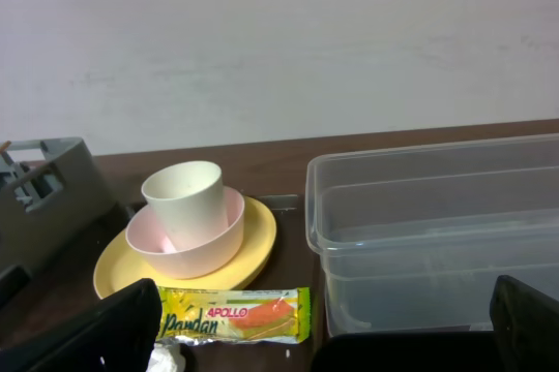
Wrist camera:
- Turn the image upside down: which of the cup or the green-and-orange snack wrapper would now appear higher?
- The green-and-orange snack wrapper
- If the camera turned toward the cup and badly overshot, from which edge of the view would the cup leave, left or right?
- Right
